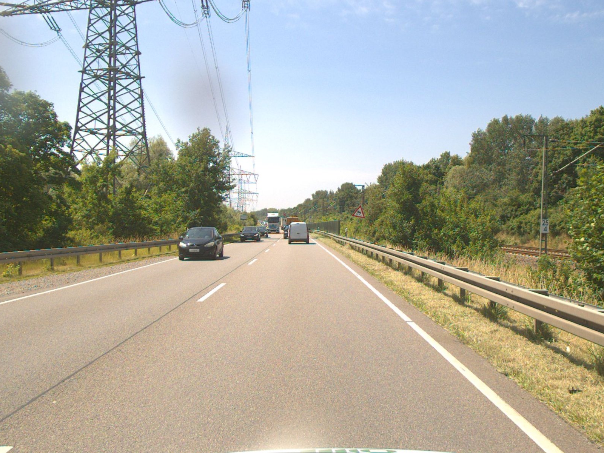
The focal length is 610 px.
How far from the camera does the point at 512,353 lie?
6883mm

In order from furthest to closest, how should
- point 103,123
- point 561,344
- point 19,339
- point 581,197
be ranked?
point 103,123 > point 581,197 > point 19,339 > point 561,344

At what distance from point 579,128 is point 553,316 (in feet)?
257

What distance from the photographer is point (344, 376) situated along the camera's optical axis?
6.12 m

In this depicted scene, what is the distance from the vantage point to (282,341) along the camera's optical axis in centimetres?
795

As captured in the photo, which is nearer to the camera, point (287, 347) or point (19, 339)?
point (287, 347)

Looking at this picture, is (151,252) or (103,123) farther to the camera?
(103,123)

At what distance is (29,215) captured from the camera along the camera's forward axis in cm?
2949

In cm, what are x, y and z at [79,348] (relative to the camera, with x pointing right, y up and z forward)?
(-274, -143, 758)

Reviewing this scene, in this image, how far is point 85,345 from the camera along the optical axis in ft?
25.3

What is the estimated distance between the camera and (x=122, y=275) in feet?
62.9

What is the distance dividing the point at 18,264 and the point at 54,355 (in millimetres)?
17759

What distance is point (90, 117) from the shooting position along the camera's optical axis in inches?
3172

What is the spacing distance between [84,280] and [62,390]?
40.4 ft

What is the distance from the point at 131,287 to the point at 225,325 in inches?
261

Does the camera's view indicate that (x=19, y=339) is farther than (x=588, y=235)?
No

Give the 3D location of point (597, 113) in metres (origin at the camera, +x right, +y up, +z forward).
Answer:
(35.56, 12.92, 72.41)

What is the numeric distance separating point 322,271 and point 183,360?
12.8 m

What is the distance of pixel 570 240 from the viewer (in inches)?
541

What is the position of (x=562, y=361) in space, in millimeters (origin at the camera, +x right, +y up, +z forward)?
(2795, -1384, 6489)

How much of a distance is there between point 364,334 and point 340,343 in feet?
2.67

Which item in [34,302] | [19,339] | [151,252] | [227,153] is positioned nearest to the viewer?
[19,339]

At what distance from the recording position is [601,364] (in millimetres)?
6085
